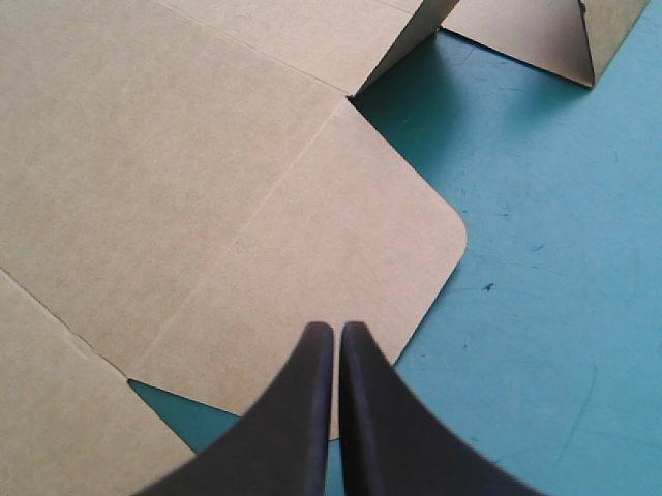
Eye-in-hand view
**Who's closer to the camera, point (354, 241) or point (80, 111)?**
point (354, 241)

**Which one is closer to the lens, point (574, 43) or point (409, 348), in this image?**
point (409, 348)

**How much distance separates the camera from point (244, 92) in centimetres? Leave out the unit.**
31.6

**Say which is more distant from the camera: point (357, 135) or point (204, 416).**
point (357, 135)

